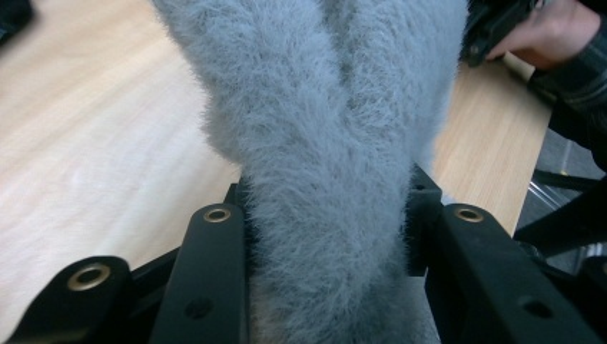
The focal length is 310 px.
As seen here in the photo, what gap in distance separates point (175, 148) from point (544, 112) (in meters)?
0.393

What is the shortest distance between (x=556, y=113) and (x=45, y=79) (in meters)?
0.498

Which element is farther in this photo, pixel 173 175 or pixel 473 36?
pixel 473 36

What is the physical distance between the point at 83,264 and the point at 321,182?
0.052 metres

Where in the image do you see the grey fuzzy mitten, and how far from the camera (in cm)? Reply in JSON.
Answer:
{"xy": [322, 144], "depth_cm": 7.5}

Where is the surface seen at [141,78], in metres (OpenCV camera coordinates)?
(-0.119, -0.069, 0.227)

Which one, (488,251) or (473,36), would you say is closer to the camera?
(488,251)

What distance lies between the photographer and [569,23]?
0.878 feet

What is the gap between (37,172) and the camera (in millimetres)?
184

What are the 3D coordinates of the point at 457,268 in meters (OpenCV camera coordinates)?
(0.032, 0.020, 0.064)

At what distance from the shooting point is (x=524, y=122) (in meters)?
0.335

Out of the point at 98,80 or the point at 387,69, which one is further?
the point at 98,80

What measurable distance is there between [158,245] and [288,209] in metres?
0.145

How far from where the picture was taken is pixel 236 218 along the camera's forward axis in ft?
0.248

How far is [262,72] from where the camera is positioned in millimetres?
74

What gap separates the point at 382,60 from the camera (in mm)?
77

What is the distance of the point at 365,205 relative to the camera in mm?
76

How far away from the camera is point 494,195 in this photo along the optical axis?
0.283 metres
